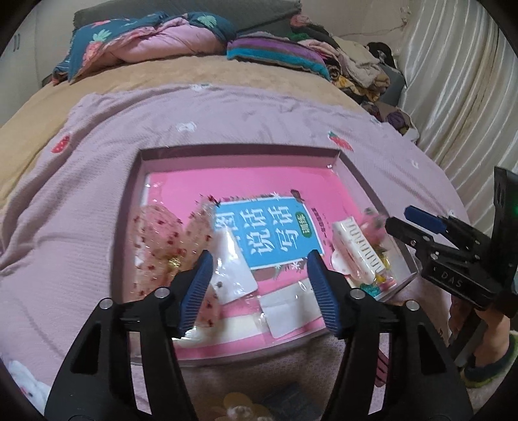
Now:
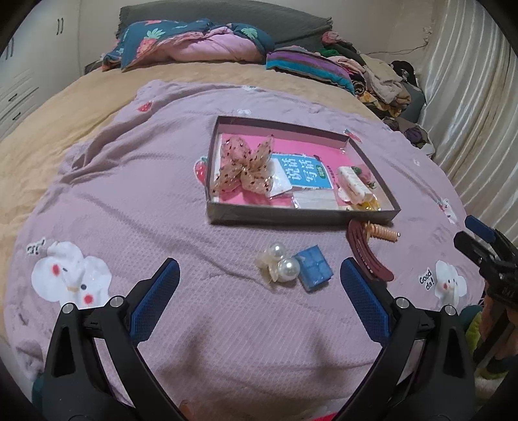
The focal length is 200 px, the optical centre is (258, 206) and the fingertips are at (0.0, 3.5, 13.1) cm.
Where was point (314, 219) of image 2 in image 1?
[293, 349]
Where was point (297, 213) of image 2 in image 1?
[264, 352]
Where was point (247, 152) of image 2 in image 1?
[173, 234]
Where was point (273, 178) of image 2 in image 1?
[223, 270]
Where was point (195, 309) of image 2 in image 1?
out of view
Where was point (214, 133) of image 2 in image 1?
[129, 184]
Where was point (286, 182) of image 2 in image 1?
[245, 276]
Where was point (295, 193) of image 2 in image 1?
[261, 299]
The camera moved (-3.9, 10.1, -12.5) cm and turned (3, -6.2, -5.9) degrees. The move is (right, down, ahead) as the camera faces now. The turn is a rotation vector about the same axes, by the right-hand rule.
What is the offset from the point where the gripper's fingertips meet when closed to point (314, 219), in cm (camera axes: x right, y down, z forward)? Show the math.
In image 1: (293, 349)
Lens distortion: too large to triangulate
Depth ≈ 24.5 cm
Right of the camera ≈ 7.0 cm
Down from the camera ≈ 1.7 cm
Offset = (right, down, depth) − fingertips = (7.0, 1.7, 24.5) − (0.0, 3.5, 13.1) = (7.0, -1.8, 11.4) cm
Between the fingers? no
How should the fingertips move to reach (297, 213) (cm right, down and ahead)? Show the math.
In image 1: (264, 352)
Lens distortion: too large to triangulate
Depth ≈ 23.2 cm
Right of the camera = (x − centre x) × depth ÷ focal length = (297 − 258) × 23.2 ÷ 200 = 4.5 cm
Down from the camera = (y − centre y) × depth ÷ focal length = (213 − 206) × 23.2 ÷ 200 = 0.8 cm
Offset = (right, down, depth) − fingertips = (4.5, 0.8, 23.2) − (0.0, 3.5, 13.1) = (4.5, -2.7, 10.1) cm
Between the fingers? no
